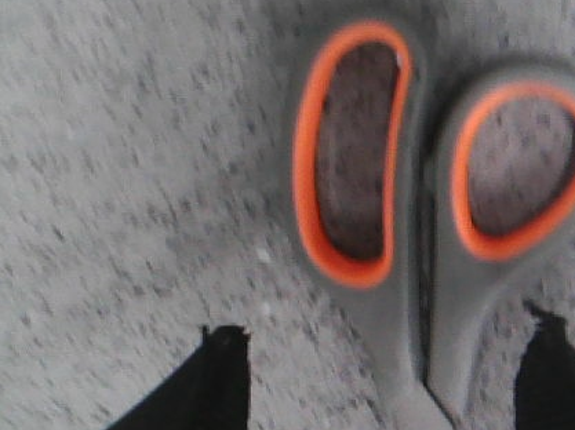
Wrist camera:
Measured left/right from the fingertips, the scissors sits 0.014 meters to the right.
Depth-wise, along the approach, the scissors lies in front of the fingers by 0.056 meters.
